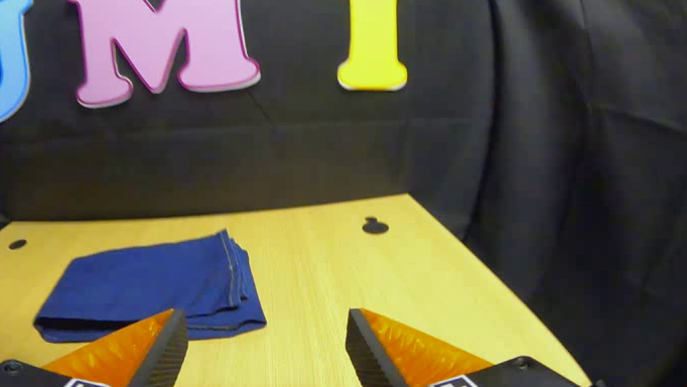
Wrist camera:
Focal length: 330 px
Behind pixel (414,275), at a greater camera distance, sits pixel (502,66), by 17 centimeters.
Behind pixel (202,351), at a greater camera distance, sits pixel (379,209), by 39 centimeters.
Pixel (475,283) is at a depth of 50 centimeters.
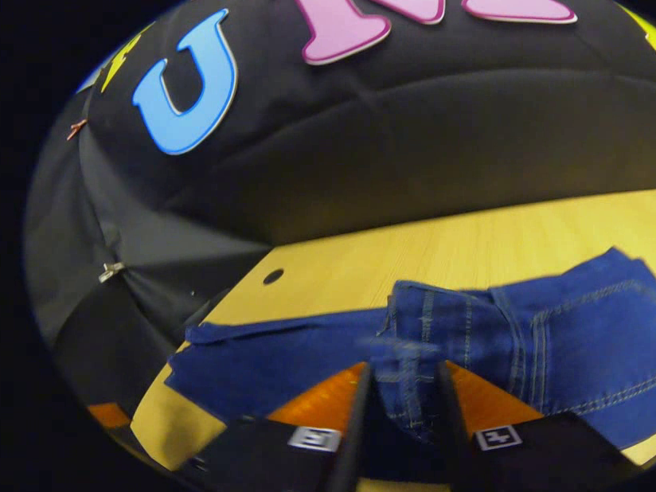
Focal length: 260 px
Behind pixel (277,121), at a greater camera distance, sits pixel (319,268), by 10 centimeters.
Behind pixel (566,311), at a greater camera distance, sits pixel (393,67), by 12 centimeters.
Pixel (530,387) is at a depth of 10 centimeters.
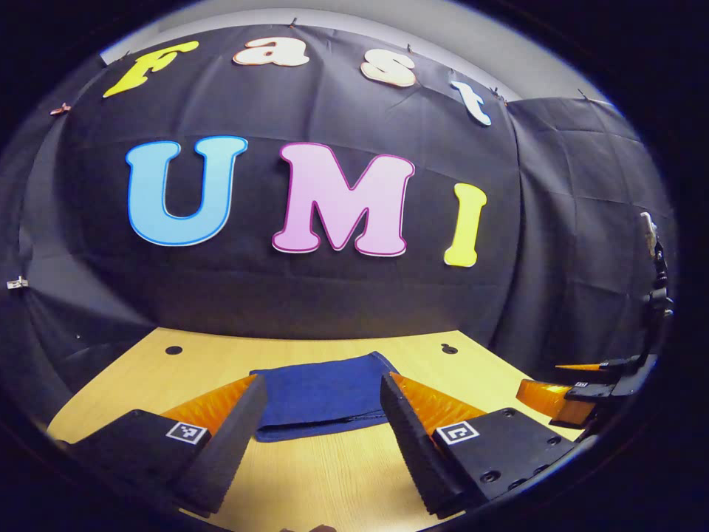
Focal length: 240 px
Behind pixel (312,162), at a greater camera distance, sits pixel (495,341), by 37 centimeters.
Behind pixel (193,357), at a greater camera distance, sits pixel (475,170), by 18 centimeters.
Pixel (353,326) is at a depth of 72 centimeters.
